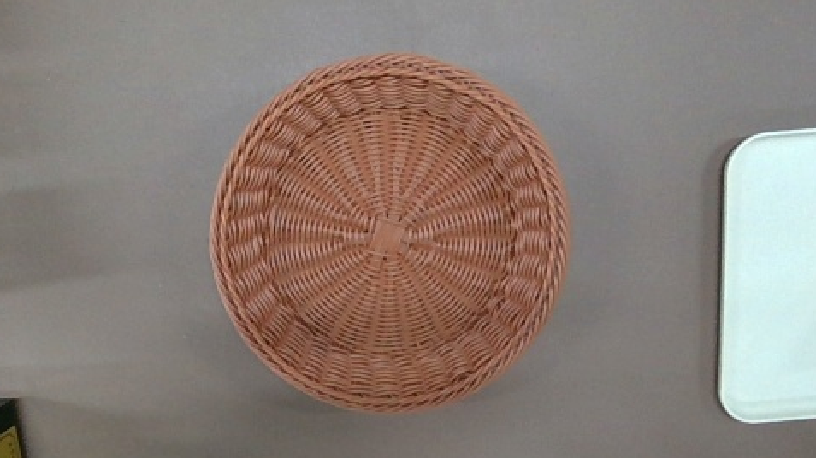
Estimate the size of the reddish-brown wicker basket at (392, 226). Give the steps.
Actual size ~ 28.8 cm
Opposite edges: (221, 177), (559, 290)
Size in the image = sqrt((559 - 221)**2 + (290 - 177)**2) = 356 px
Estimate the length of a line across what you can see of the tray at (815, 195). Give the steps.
Actual size ~ 26.5 cm
Opposite edges: (813, 130), (813, 417)
Size in the image = 417 - 130 = 287 px
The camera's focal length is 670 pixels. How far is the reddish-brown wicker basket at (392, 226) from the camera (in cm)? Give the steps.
Depth = focal length * actual size / size in the image = 670 * 28.8 / 356 = 54.2 cm
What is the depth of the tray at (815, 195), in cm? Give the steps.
Depth = focal length * actual size / size in the image = 670 * 26.5 / 287 = 61.9 cm
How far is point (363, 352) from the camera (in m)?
0.599
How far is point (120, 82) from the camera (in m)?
0.571
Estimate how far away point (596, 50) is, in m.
0.559
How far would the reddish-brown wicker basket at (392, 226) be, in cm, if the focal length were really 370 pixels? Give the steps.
Depth = focal length * actual size / size in the image = 370 * 28.8 / 356 = 29.9 cm
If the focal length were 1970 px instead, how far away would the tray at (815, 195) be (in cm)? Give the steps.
Depth = focal length * actual size / size in the image = 1970 * 26.5 / 287 = 181.9 cm
